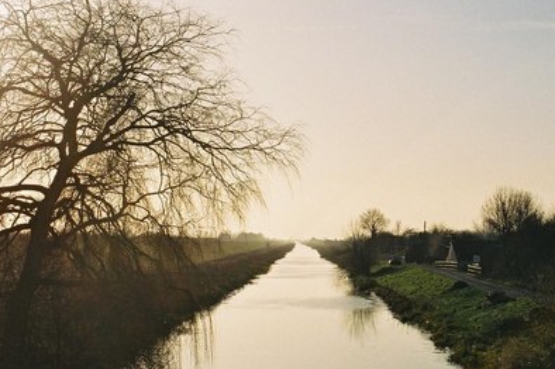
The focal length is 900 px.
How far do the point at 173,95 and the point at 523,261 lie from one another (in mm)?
61935

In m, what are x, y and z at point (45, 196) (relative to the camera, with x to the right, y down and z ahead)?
(-5.48, 0.29, 21.36)

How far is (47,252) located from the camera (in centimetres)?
2140

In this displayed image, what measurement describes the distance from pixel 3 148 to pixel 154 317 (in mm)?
5350

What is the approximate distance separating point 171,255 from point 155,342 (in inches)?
173

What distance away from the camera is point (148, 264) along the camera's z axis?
21.9 m

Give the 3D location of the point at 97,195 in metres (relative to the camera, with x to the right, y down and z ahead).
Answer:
(-4.23, 0.25, 21.24)

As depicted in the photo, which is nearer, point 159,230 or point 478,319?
point 159,230

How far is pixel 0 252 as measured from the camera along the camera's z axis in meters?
21.1

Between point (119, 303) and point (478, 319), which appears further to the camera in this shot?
point (478, 319)

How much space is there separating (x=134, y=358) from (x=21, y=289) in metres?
3.86

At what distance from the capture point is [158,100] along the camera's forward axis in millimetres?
21602

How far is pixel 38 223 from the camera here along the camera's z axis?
2123 centimetres

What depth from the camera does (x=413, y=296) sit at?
7807 cm

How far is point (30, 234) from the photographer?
21709mm

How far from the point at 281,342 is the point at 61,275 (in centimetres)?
2820

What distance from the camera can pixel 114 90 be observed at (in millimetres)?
21309

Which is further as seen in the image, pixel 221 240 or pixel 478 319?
pixel 478 319

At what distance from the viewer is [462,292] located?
67678 mm

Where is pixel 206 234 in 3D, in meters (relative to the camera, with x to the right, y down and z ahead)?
(-1.74, 1.23, 21.96)

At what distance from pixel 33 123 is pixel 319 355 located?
1032 inches
